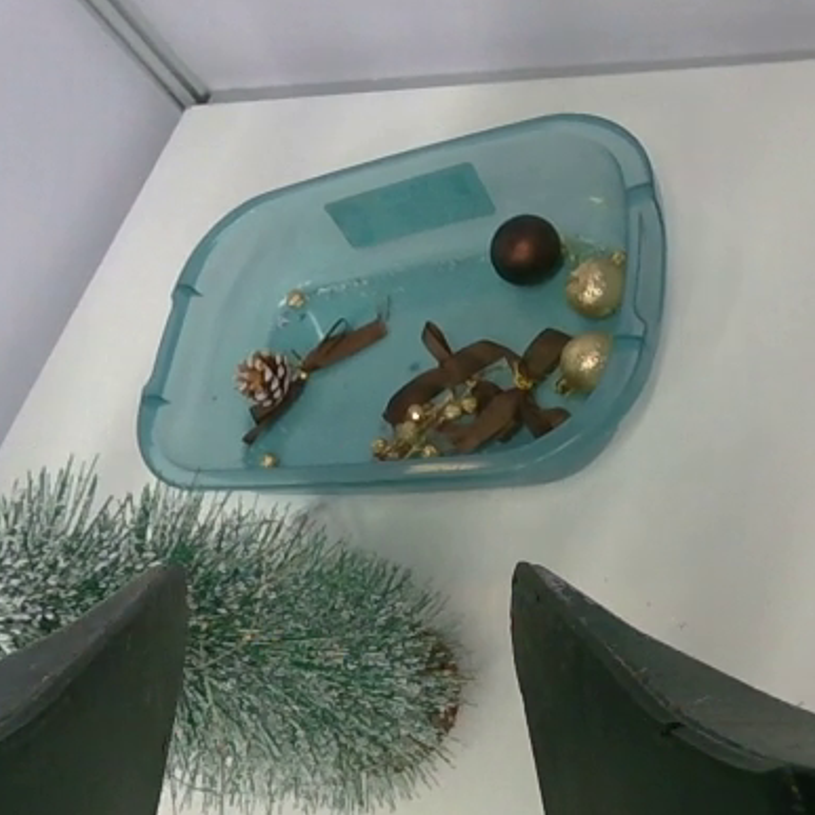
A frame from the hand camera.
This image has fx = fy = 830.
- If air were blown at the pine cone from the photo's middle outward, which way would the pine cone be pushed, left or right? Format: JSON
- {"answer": "left"}
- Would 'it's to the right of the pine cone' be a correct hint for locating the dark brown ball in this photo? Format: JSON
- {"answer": "yes"}
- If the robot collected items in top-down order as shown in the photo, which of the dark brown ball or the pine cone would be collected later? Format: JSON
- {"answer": "the pine cone"}
